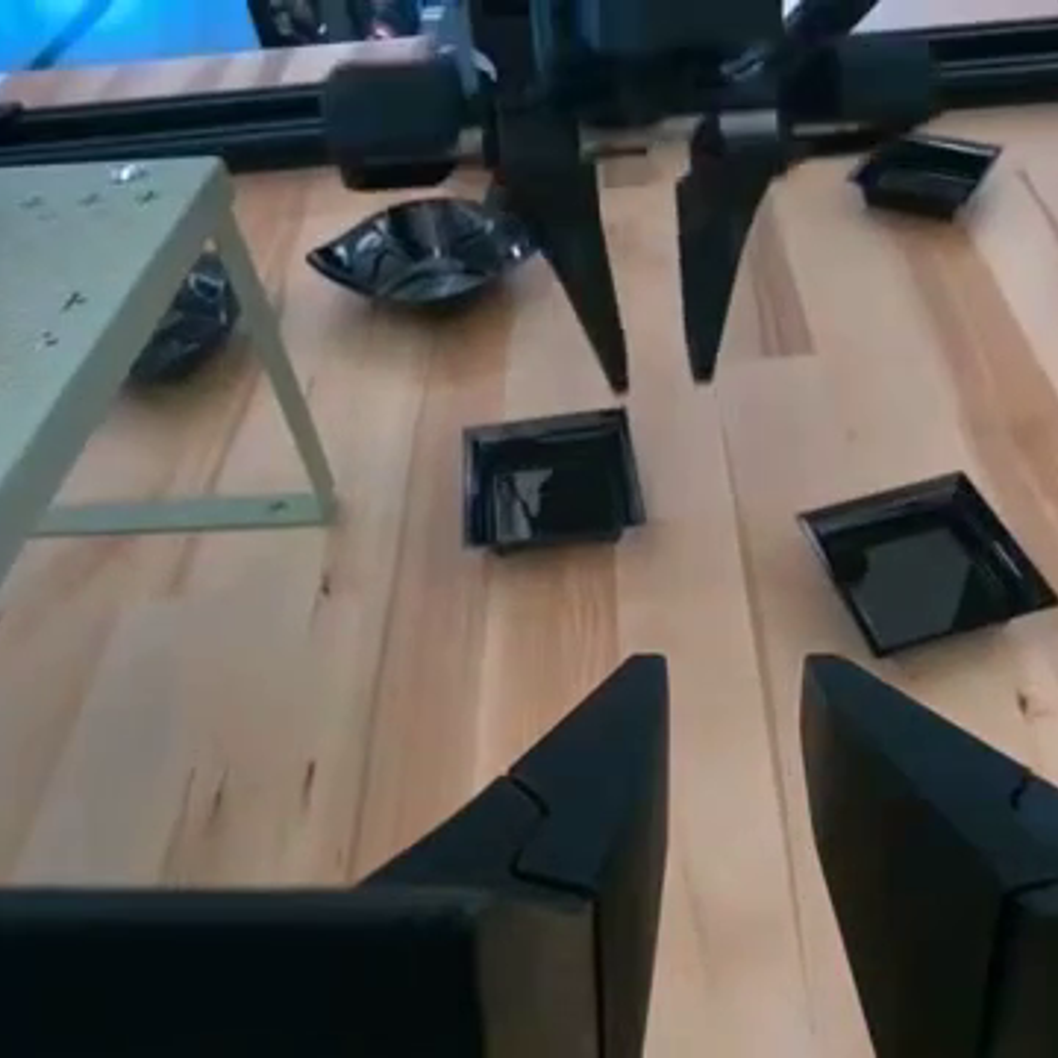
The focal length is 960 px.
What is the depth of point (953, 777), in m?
0.075
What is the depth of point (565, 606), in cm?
32.1
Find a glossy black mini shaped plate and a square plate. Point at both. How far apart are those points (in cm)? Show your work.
Glossy black mini shaped plate: at (936, 577), depth ≈ 30.9 cm
Square plate: at (551, 474), depth ≈ 35.2 cm
Gap in the image plane ≈ 13.4 cm
Depth gap = 35.2 - 30.9 = 4.3 cm
Straight-line distance = √(gap in the image plane² + depth gap²) = √(13.4² + 4.3²) = 14.1 cm
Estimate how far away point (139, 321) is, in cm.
22.3
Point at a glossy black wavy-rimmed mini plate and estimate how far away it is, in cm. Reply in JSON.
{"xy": [427, 251], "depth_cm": 44.5}
